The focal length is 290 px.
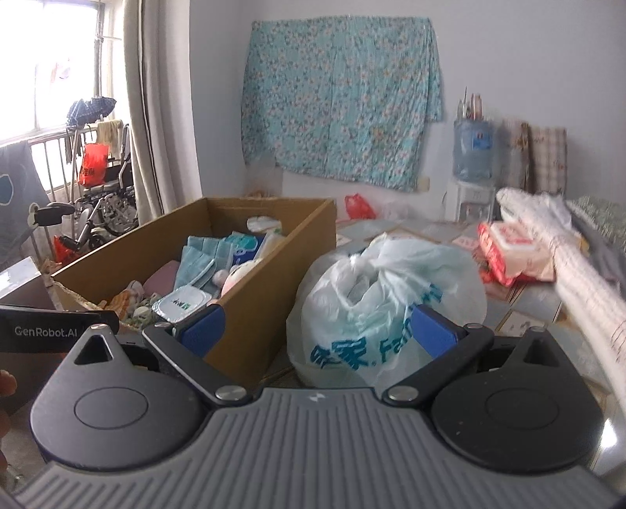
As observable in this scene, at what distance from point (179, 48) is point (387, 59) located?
126.5 cm

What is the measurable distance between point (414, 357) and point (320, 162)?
1.82m

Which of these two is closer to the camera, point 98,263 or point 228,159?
point 98,263

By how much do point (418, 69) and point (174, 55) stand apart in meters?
1.47

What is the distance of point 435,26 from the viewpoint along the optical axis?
1.35 m

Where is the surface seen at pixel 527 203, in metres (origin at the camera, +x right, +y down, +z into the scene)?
(0.510, -0.084, 0.556)

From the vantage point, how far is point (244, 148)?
1987mm

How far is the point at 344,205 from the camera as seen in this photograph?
2038 millimetres

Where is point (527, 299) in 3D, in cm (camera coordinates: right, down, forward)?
(33.1, 9.4, 35.7)

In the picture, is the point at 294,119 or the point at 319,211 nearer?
the point at 319,211

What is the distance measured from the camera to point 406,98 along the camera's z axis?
1.63 metres

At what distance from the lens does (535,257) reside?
0.39 metres

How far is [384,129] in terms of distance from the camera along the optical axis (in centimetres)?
176.2

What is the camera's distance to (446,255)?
11.87 inches

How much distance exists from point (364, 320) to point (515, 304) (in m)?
0.28

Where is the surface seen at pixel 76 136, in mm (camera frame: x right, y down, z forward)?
(-1881, -812, 1658)

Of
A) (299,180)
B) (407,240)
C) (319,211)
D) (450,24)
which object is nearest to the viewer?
(407,240)

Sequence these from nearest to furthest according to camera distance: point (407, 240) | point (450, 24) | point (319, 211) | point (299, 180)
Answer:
point (407, 240) → point (319, 211) → point (450, 24) → point (299, 180)

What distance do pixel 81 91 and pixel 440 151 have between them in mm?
3029

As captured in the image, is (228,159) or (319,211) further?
(228,159)

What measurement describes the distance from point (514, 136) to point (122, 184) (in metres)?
2.44

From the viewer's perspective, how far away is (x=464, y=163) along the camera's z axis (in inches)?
59.23

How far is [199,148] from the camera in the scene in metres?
1.55
